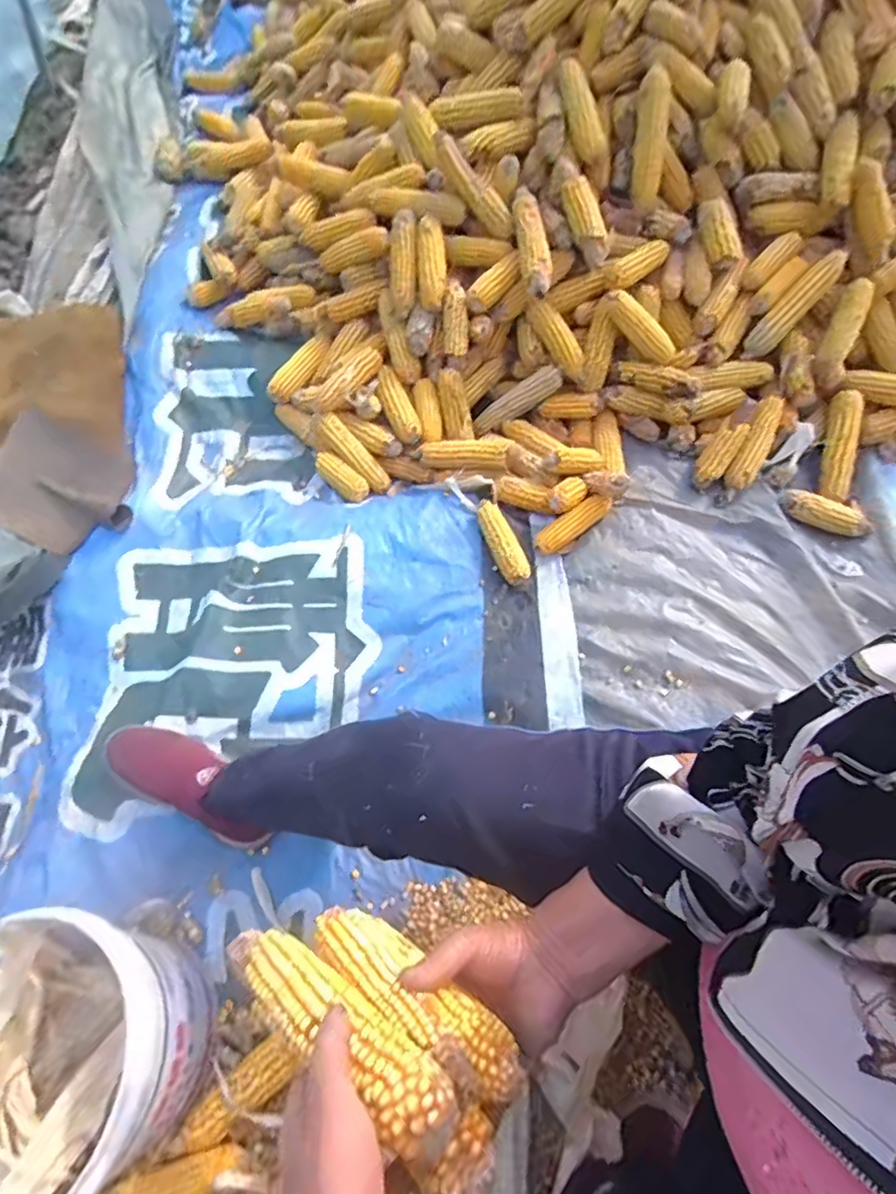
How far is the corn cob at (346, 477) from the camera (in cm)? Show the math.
Opposite edges: (315, 455), (366, 499)
Physical span ≈ 12.8 cm
Span in the image = √((366 − 315)² + (499 − 455)²) = 67 px
Focal length ≈ 580 px
Depth = focal length × physical span ÷ span in the image = 580 × 12.8 ÷ 67 = 110.8 cm
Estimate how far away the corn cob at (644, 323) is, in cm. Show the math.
Opposite edges: (610, 291), (670, 364)
Physical span ≈ 17.1 cm
Span in the image = √((670 − 610)² + (364 − 291)²) = 94 px
Depth = focal length × physical span ÷ span in the image = 580 × 17.1 ÷ 94 = 105.5 cm
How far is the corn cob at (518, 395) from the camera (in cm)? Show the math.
Opposite edges: (475, 432), (561, 371)
Physical span ≈ 20.1 cm
Span in the image = √((561 − 475)² + (432 − 371)²) = 105 px
Depth = focal length × physical span ÷ span in the image = 580 × 20.1 ÷ 105 = 111.0 cm
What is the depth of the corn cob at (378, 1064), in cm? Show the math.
Opposite edges: (241, 933), (445, 1148)
Physical span ≈ 19.2 cm
Span in the image = √((445 − 241)² + (1148 − 933)²) = 296 px
Depth = focal length × physical span ÷ span in the image = 580 × 19.2 ÷ 296 = 37.6 cm
